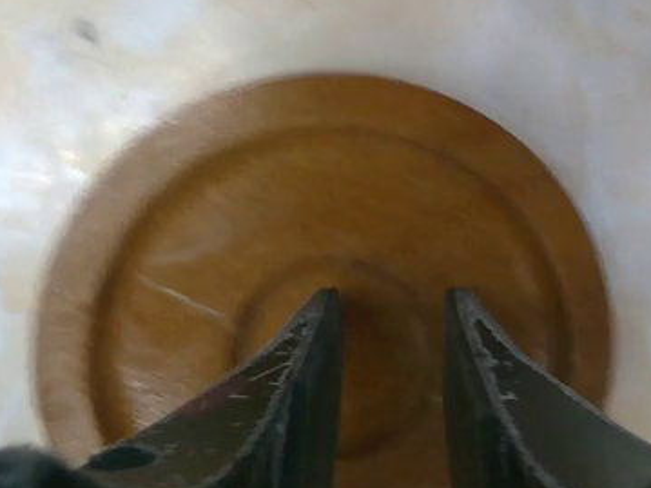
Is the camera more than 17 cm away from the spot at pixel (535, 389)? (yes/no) no
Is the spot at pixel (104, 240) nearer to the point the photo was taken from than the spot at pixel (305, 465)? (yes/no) no
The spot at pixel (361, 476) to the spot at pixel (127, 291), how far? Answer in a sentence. The segment joining the spot at pixel (361, 476) and the spot at pixel (127, 291) has a length of 6.0 cm.
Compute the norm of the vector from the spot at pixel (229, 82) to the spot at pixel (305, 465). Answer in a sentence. The distance of the spot at pixel (229, 82) from the spot at pixel (305, 465) is about 8.0 cm.
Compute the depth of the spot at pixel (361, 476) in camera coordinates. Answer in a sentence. The distance from the camera to the spot at pixel (361, 476) is 16.3 cm.
